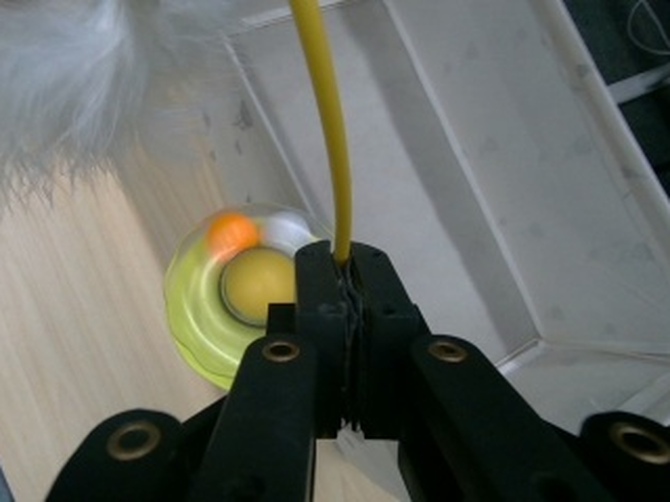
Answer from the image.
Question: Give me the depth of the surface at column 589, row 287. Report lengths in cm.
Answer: 46.4

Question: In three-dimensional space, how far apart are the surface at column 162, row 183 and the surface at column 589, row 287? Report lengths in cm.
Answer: 43.0

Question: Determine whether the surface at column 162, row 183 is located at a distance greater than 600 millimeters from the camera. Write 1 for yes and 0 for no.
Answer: 0

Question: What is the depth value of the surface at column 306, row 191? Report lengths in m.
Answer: 0.477

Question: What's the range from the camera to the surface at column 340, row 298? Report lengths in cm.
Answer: 8.9

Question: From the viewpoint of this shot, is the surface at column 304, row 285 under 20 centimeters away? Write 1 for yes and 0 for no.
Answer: 1

